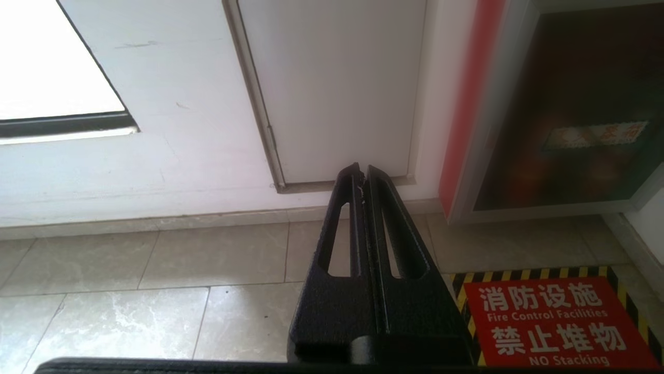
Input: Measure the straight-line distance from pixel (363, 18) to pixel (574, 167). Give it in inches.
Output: 32.0 inches
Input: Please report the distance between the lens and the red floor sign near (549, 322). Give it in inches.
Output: 45.4 inches
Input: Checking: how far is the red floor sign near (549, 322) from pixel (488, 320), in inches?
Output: 8.0 inches
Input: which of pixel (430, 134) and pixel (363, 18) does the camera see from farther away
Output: pixel (430, 134)
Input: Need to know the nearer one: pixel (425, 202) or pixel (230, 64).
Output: pixel (230, 64)
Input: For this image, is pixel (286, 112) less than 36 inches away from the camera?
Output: no
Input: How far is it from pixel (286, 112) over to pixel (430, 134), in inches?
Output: 20.3 inches
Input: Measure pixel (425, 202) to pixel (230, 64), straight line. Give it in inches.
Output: 37.3 inches
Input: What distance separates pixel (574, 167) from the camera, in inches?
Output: 42.6 inches
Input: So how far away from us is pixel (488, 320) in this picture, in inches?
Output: 46.4 inches
